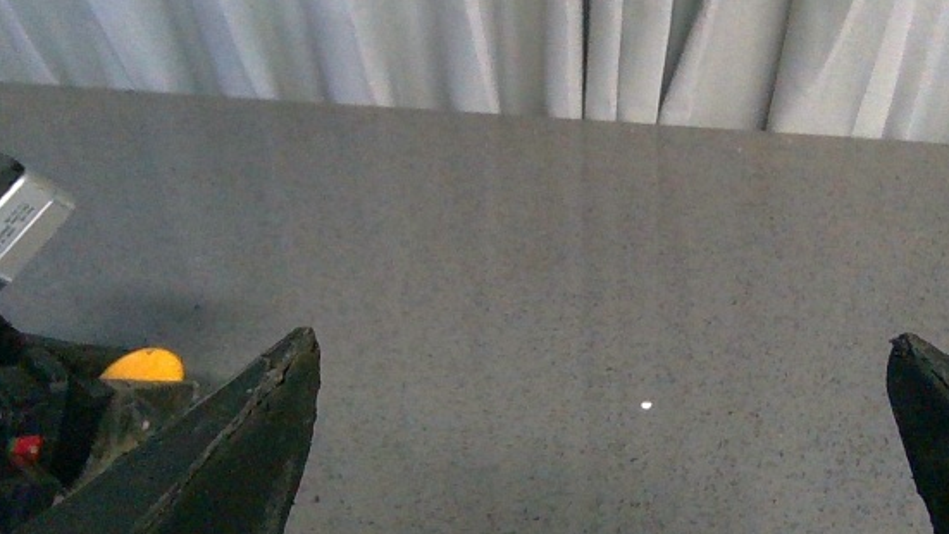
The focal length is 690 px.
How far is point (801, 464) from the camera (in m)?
0.352
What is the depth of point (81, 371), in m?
0.324
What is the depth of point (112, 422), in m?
0.276
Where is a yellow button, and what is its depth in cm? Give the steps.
Pixel: (152, 362)
Endpoints: (109, 365), (183, 365)
Size in the image = 183 - 109 = 74 px
Real size ≈ 3.6 cm
Distance from the camera = focal length · real size / size in the image = 690 · 3.6 / 74 = 33.6 cm
